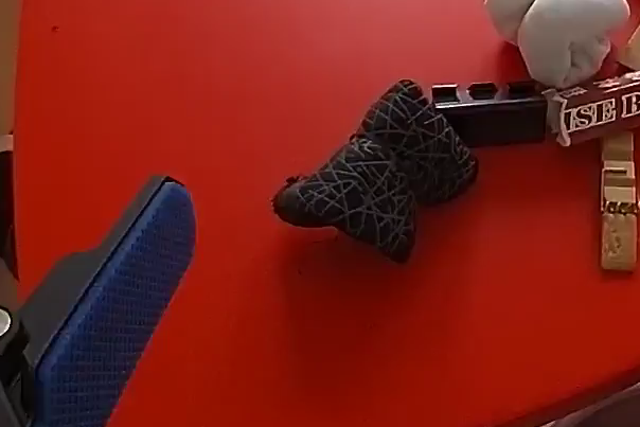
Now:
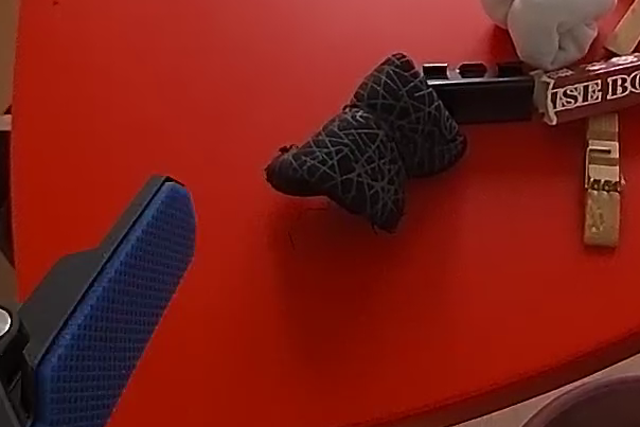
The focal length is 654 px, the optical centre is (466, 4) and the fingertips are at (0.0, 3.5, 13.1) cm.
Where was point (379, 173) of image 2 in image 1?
[389, 204]
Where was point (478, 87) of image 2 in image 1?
[489, 110]
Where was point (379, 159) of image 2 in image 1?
[389, 190]
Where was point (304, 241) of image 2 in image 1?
[313, 273]
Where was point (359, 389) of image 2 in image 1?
[373, 423]
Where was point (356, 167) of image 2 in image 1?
[365, 200]
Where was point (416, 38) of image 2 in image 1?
[423, 57]
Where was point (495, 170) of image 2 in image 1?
[508, 195]
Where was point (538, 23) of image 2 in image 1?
[550, 41]
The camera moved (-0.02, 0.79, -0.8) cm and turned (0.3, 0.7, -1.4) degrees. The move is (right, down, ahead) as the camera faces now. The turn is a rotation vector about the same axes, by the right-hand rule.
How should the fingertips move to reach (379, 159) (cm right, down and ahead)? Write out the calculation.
Same point in image 1: (389, 190)
Lens distortion: small
With the camera's turn undone = (389, 190) rotated by (-0.3, -0.7, 1.4) degrees = (376, 192)
Shift in y = 192 − 159 = 33 px
Pixels from centre = 192 − 4 = 188 px
Depth = (focal length × move down − pixels from centre × move ahead) ÷ shift = (654 × 0.79 − 188 × (-0.8)) ÷ 33 = (516.66 − (-150.4)) ÷ 33 = 667.06 ÷ 33 = 20.2 cm
Right of the camera = (x − centre x) × depth ÷ focal length = (379 − 466) × 20.2 ÷ 654 = -2.7 cm
Down from the camera = (y − centre y) × depth ÷ focal length = (159 − 4) × 20.2 ÷ 654 = 4.8 cm
Offset = (right, down, depth) − fingertips = (-2.7, 4.8, 20.2) − (0.0, 3.5, 13.1) = (-2.7, 1.3, 7.1) cm
If I closed now, would that point be between the fingertips? no
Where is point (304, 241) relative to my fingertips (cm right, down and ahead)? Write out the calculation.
Same point in image 1: (313, 273)
Lens distortion: too large to triangulate
Depth ≈ 20.1 cm
Right of the camera ≈ -5.3 cm
Down from the camera ≈ 7.8 cm
Offset = (right, down, depth) − fingertips = (-5.3, 7.8, 20.1) − (0.0, 3.5, 13.1) = (-5.3, 4.3, 7.0) cm
If I closed now, would that point be between the fingertips? no
